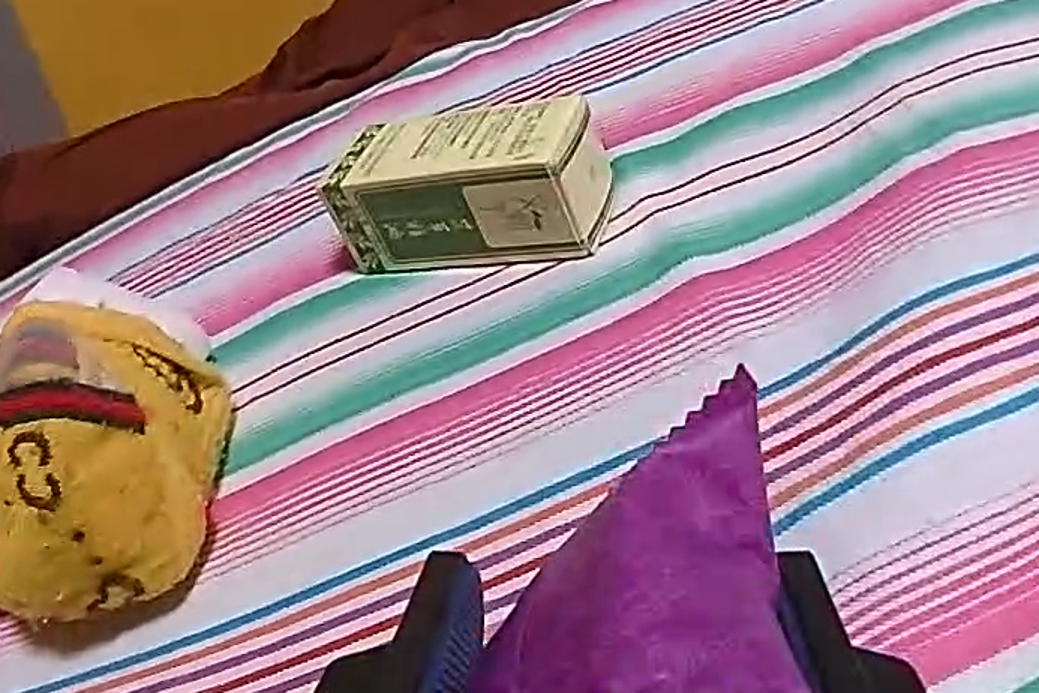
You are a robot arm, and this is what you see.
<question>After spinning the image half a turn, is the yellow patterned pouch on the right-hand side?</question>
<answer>yes</answer>
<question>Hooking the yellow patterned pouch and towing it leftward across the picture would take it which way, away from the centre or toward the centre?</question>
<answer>away from the centre</answer>
